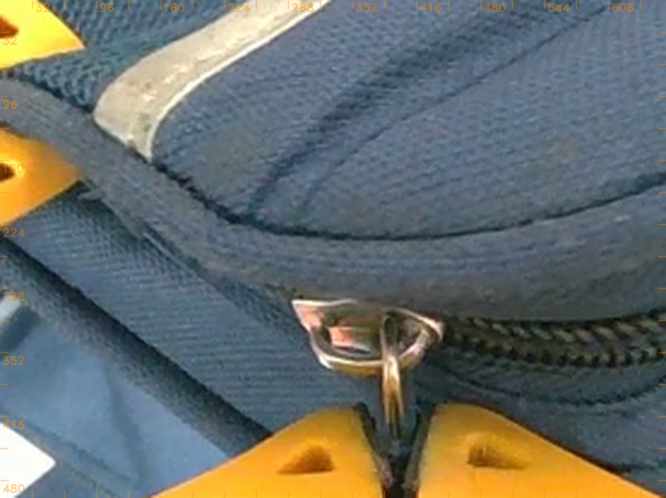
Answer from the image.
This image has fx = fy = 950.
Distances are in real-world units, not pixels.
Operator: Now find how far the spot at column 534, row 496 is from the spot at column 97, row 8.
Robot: About 11.2 cm
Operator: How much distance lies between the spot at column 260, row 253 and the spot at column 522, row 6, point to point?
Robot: About 3.4 cm
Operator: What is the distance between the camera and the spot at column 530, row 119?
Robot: About 8.3 cm
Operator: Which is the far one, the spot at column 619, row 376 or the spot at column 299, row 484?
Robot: The spot at column 619, row 376
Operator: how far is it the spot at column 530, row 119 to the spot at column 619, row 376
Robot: About 4.0 cm
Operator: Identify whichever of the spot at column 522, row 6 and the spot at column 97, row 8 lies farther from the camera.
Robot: The spot at column 97, row 8
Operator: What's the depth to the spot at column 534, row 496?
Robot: About 7.6 cm
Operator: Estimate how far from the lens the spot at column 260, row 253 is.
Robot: About 8.3 cm
